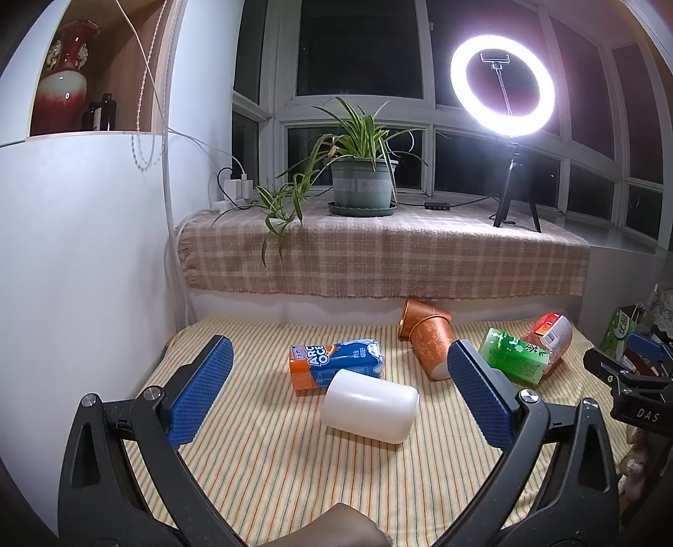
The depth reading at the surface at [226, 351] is 99 mm.
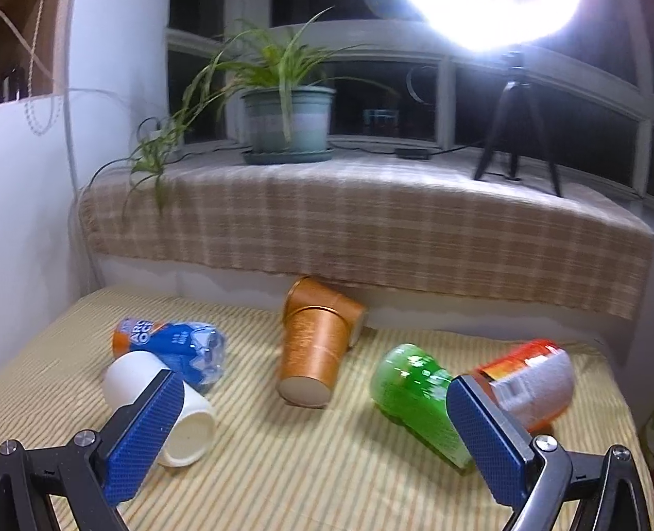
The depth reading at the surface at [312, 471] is 223 mm.
